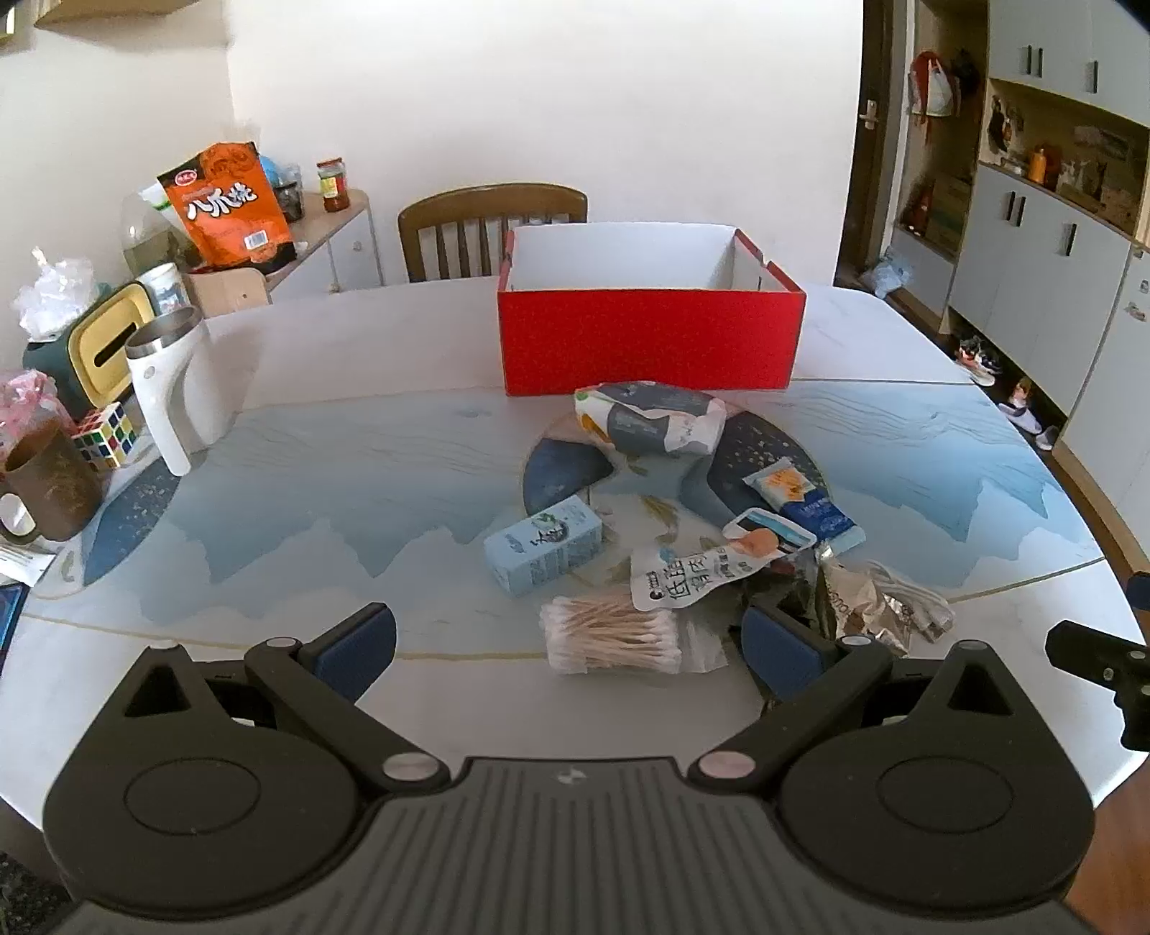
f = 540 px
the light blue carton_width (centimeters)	4.3
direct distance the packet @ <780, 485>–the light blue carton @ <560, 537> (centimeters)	18.1
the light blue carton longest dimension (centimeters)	7.6
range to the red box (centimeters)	45.3
